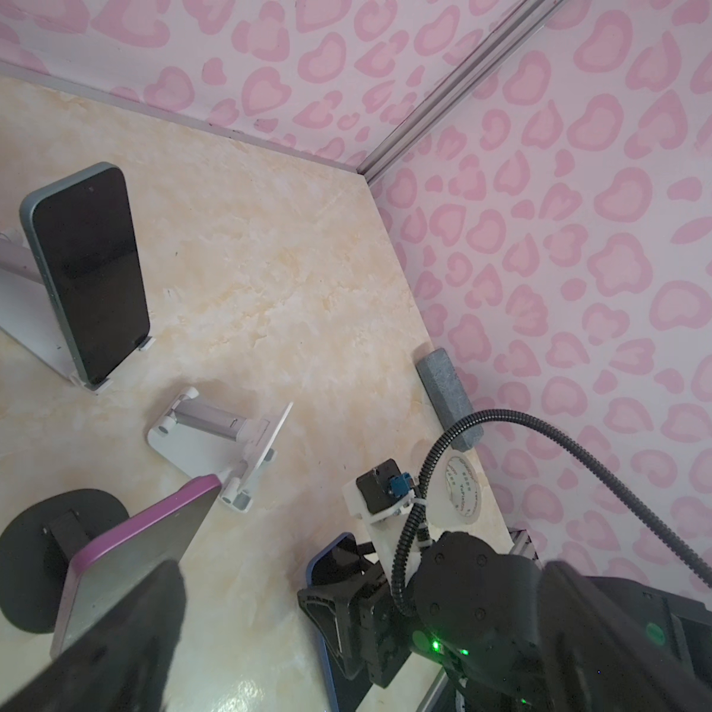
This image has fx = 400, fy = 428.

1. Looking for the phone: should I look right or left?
Left
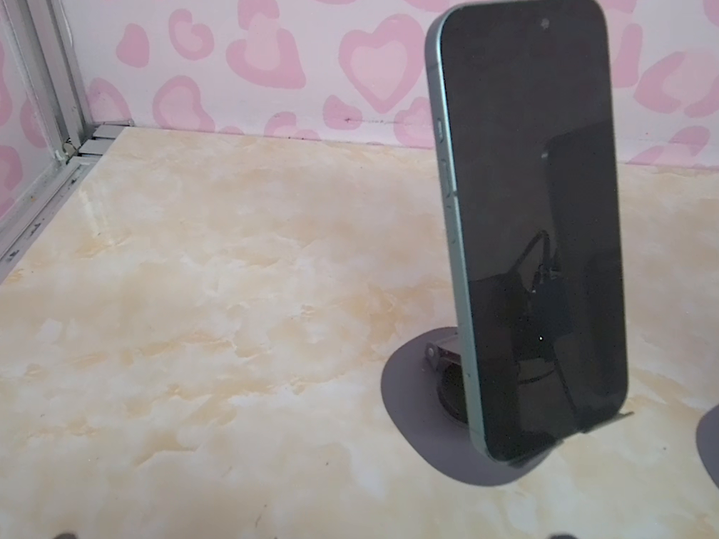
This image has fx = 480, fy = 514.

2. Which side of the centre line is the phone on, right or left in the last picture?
Right
